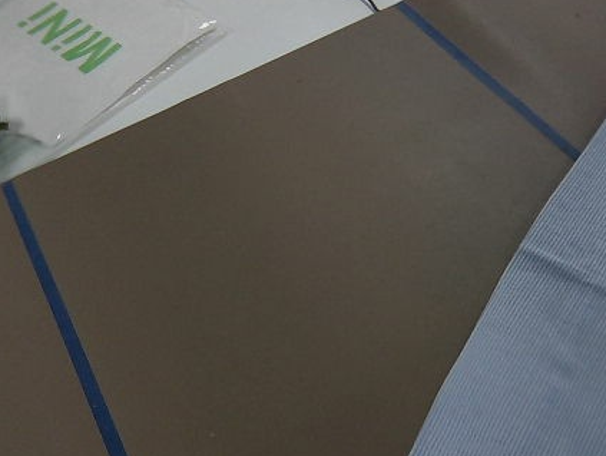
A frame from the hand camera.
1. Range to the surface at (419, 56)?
Around 24 inches.
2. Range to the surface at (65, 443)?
Around 15 inches.
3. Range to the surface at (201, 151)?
Around 21 inches.
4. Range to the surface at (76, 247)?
Around 19 inches.
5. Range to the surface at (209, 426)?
Around 15 inches.
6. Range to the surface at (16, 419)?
Around 16 inches.
